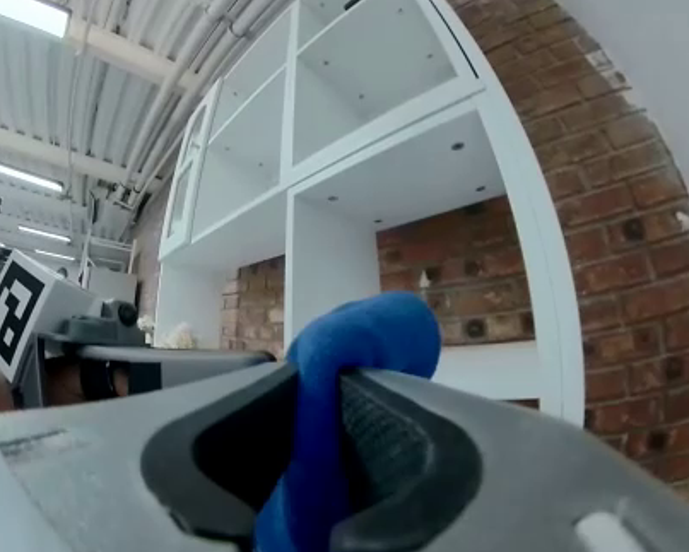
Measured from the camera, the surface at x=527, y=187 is 0.17m away.
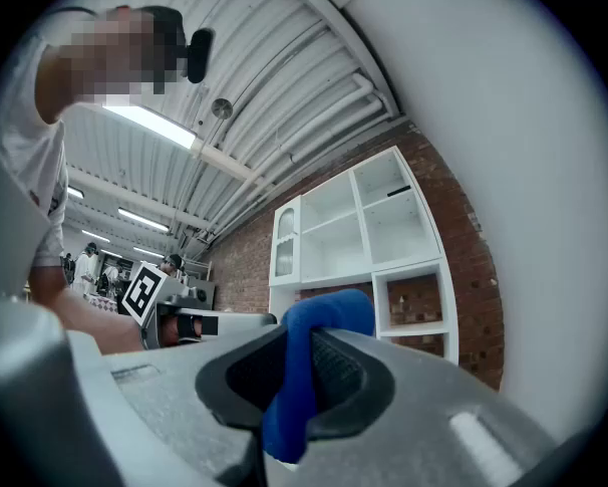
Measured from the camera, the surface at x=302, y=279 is 0.89m away.
